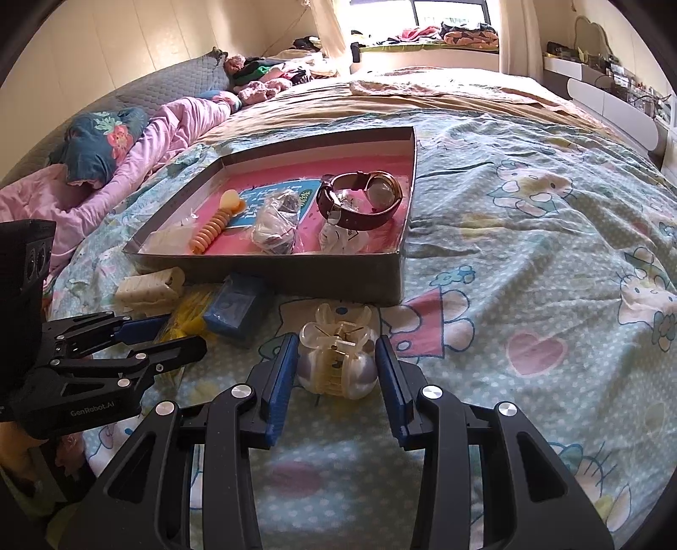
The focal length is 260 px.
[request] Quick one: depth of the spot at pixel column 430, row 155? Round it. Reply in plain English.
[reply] That's 11 inches.
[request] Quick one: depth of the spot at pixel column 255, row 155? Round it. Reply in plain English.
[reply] That's 14 inches.
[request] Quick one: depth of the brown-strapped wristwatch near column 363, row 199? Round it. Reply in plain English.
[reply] That's 9 inches.
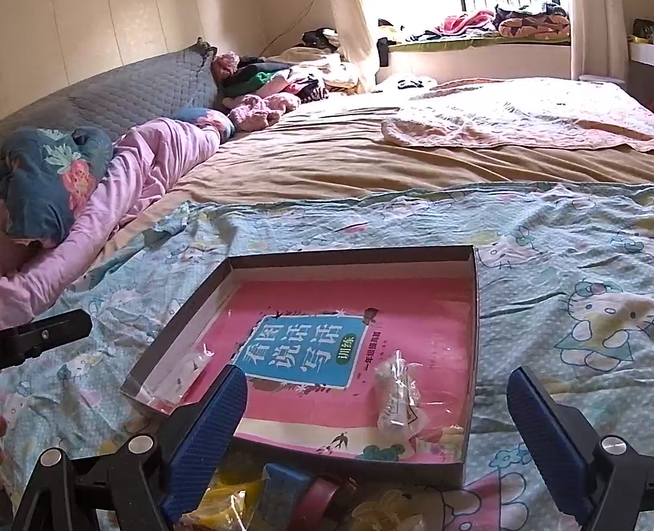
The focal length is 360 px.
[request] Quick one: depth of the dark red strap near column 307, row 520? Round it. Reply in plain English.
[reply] That's 6 inches.
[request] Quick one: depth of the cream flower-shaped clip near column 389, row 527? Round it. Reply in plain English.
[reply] That's 6 inches.
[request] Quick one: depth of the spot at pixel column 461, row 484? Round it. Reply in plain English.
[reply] That's 7 inches.
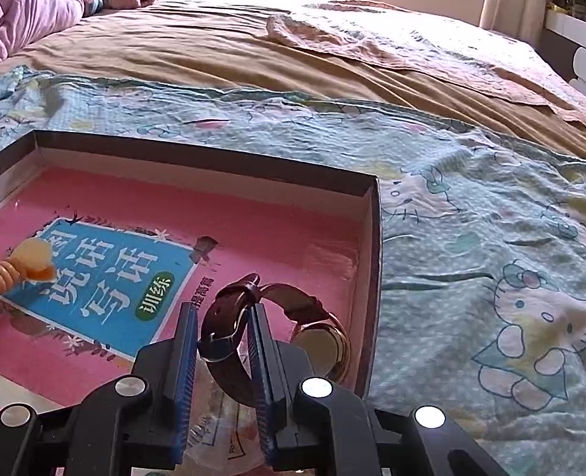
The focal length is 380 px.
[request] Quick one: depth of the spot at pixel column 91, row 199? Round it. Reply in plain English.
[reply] That's 10 inches.
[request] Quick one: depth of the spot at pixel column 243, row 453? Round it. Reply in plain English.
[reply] That's 5 inches.
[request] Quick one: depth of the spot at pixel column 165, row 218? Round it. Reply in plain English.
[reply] That's 10 inches.
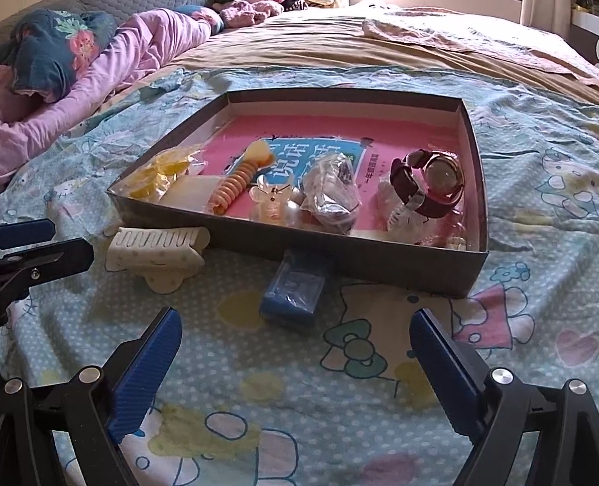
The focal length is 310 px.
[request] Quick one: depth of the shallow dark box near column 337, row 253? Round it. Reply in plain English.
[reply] That's 7 inches.
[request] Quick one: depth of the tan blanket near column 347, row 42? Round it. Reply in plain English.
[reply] That's 26 inches.
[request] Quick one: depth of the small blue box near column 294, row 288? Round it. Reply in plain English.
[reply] That's 6 inches.
